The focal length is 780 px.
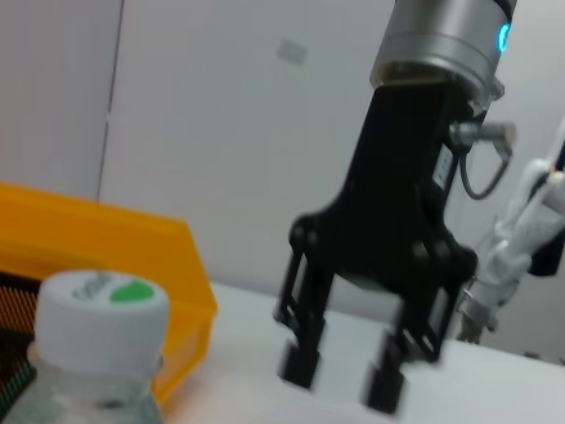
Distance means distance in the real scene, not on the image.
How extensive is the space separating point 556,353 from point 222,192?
5.209 feet

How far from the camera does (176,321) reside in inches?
21.36

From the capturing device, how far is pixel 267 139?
810 mm

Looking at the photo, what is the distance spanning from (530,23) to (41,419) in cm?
224.8

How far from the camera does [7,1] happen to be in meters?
0.634

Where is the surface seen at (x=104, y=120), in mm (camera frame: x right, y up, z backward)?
(-192, 99, -844)

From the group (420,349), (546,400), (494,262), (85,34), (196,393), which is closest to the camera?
(420,349)

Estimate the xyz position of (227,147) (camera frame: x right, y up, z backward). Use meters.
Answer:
(-0.058, 0.068, -0.820)

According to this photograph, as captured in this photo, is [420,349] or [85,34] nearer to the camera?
[420,349]

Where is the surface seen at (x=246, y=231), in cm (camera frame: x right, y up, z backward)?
(-3.8, -2.0, -82.7)

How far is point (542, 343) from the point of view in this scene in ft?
7.076

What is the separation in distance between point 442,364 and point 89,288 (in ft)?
1.776

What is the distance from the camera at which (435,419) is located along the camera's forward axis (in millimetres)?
571

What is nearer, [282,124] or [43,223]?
[43,223]

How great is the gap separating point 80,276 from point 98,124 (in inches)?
26.07

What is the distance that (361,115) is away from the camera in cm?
78.6

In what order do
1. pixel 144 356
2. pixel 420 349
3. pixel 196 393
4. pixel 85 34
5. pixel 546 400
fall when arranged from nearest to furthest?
pixel 144 356 → pixel 420 349 → pixel 196 393 → pixel 546 400 → pixel 85 34

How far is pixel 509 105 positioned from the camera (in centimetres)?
226.5

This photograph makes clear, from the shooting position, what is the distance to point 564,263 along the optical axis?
2.117 metres

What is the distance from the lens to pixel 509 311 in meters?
2.187

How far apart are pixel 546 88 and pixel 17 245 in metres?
2.040

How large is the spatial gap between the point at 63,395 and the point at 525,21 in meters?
2.246

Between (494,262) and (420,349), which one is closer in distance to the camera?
(420,349)
